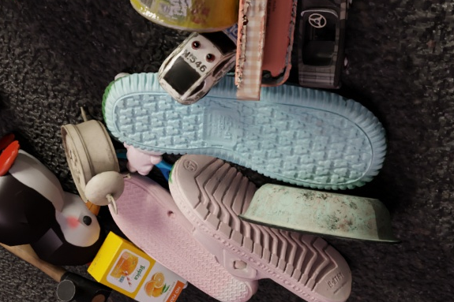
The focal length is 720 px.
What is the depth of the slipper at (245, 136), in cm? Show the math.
Opposite edges: (103, 102), (386, 151)
Physical size across the view ≈ 27.9 cm
Size in the image = √((386 − 103)² + (151 − 102)²) = 287 px
Distance = focal length × physical size / size in the image = 720 × 27.9 / 287 = 70.0 cm
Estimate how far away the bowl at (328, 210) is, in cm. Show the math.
Opposite edges: (240, 216), (397, 238)
Physical size across the view ≈ 15.5 cm
Size in the image = √((397 − 240)² + (238 − 216)²) = 159 px
Distance = focal length × physical size / size in the image = 720 × 15.5 / 159 = 70.2 cm
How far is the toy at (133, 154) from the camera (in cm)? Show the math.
Opposite edges: (128, 73), (146, 174)
Physical size across the view ≈ 11.4 cm
Size in the image = √((146 − 128)² + (174 − 73)²) = 103 px
Distance = focal length × physical size / size in the image = 720 × 11.4 / 103 = 79.7 cm
